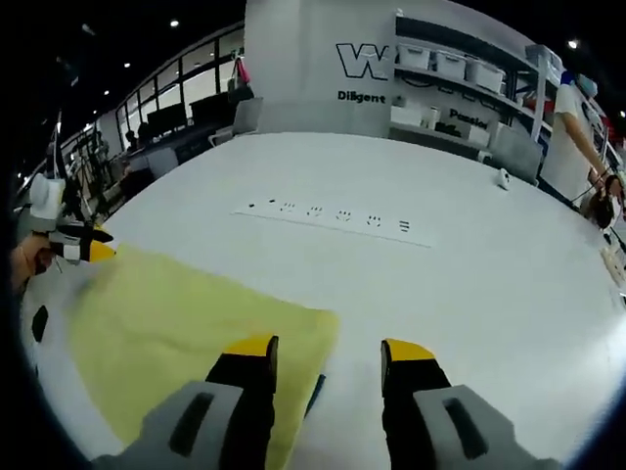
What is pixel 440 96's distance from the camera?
1575mm

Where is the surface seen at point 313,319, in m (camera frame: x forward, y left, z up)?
(0.159, 0.010, -0.060)

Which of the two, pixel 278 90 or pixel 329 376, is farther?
pixel 278 90

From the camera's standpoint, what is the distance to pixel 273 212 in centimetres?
29.2

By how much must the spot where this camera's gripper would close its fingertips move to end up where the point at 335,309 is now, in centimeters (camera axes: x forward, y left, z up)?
(4.7, 0.2, -0.1)

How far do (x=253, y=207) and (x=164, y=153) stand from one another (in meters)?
2.01

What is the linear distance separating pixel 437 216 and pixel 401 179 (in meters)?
0.14

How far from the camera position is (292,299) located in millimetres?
183

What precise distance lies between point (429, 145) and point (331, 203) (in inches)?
77.42

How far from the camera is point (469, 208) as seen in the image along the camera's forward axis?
0.32 m

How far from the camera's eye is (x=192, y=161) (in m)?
0.58

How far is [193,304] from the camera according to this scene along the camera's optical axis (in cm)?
16.3

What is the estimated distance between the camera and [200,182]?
0.41m

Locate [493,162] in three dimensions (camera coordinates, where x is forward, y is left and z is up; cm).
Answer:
(125.7, -148.0, 73.6)

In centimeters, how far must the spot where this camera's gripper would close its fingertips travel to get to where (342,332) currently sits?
3.5

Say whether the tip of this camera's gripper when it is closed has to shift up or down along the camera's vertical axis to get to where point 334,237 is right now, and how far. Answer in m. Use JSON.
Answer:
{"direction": "up", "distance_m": 0.065}

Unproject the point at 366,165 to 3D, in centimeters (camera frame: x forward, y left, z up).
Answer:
(44.2, -9.3, 18.2)

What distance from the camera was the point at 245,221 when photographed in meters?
0.28

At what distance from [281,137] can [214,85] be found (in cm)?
327.6

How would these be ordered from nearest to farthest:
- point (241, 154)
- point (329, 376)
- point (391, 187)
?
point (329, 376) → point (391, 187) → point (241, 154)

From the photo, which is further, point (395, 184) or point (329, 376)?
point (395, 184)

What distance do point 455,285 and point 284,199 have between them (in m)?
0.27

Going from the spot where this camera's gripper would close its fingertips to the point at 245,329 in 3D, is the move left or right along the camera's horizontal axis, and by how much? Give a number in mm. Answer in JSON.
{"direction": "left", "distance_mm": 77}

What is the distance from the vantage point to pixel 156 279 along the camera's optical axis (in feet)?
0.61

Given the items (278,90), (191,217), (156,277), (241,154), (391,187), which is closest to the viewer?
(156,277)

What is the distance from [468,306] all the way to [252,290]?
216 mm

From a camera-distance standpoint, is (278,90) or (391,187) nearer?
(391,187)
